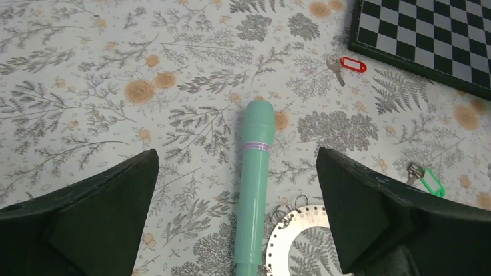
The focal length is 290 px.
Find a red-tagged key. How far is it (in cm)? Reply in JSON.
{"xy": [352, 64], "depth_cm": 48.9}
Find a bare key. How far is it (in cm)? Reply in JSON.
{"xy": [334, 65], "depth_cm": 48.4}
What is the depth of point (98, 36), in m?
0.435
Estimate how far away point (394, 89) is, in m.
0.485
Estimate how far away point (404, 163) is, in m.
0.429
